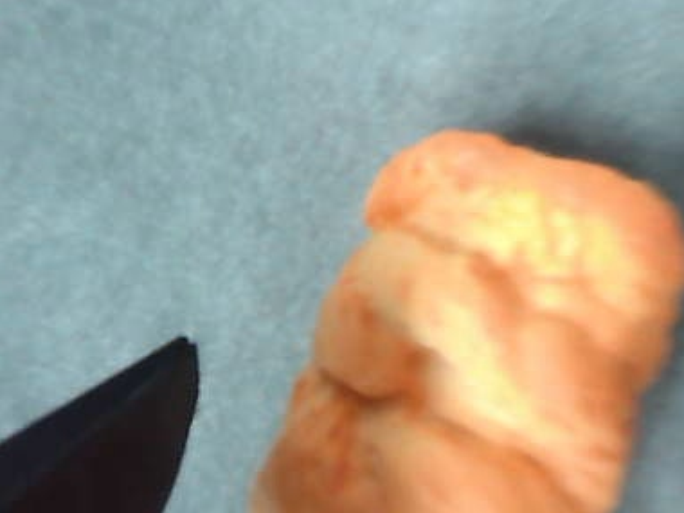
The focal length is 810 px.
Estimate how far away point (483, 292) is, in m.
0.122
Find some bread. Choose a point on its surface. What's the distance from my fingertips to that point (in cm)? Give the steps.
Where the fingertips would meet: pixel (451, 361), depth ≈ 12.3 cm
Bread: pixel (485, 368), depth ≈ 11.9 cm
Ahead = object depth - fingertip depth = 11.9 - 12.3 = -0.4 cm
Right of the fingertips ≈ 0.5 cm
Down from the fingertips ≈ 0.0 cm
Total distance = √(ahead² + right² + down²) = √((-0.4)² + 0.5² + 0.0²) = 0.6 cm
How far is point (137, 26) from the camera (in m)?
0.183
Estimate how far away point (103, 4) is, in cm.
18.5
